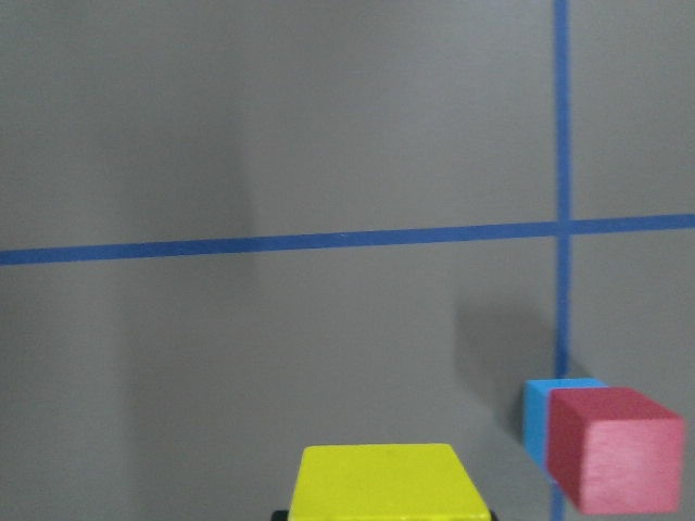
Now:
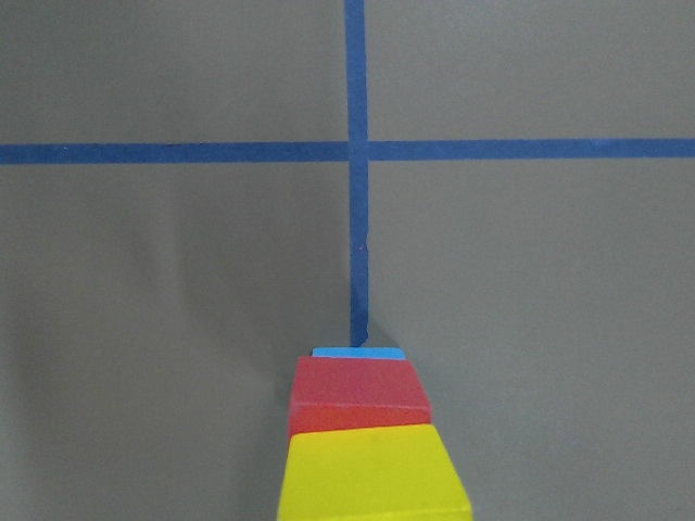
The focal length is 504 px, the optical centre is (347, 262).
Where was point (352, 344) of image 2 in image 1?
[556, 376]
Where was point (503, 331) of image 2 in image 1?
[673, 361]
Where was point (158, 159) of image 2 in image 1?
[412, 240]
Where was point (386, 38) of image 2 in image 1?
[582, 145]
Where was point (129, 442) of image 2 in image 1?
hidden
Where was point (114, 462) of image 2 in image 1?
hidden
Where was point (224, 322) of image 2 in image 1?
[459, 362]
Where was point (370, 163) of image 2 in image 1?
[572, 236]
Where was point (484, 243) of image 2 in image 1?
[658, 294]
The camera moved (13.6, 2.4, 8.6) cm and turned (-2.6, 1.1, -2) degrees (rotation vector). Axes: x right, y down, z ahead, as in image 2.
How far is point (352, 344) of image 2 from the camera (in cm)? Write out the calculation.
Same point in image 1: (556, 376)
Lens distortion: small
Corrected for the turn = (556, 376) rotated by (2.6, -1.1, 2) degrees = (539, 358)
Parallax in x = 539 − 352 = 187 px
Pixels from centre = 539 − 347 = 192 px
Depth = (focal length × move right − pixels from centre × move ahead) / parallax = (504 × 13.6 − 192 × 8.6) / 187 = (6854.4 − 1651.2) / 187 = 5203.2 / 187 = 27.8 cm
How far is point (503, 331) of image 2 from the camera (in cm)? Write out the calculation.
Same point in image 1: (673, 361)
Lens distortion: small
Corrected for the turn = (673, 361) rotated by (2.6, -1.1, 2) degrees = (654, 347)
Parallax in x = 654 − 503 = 151 px
Pixels from centre = 654 − 347 = 307 px
Depth = (focal length × move right − pixels from centre × move ahead) / parallax = (504 × 13.6 − 307 × 8.6) / 151 = (6854.4 − 2640.2) / 151 = 4214.2 / 151 = 27.9 cm
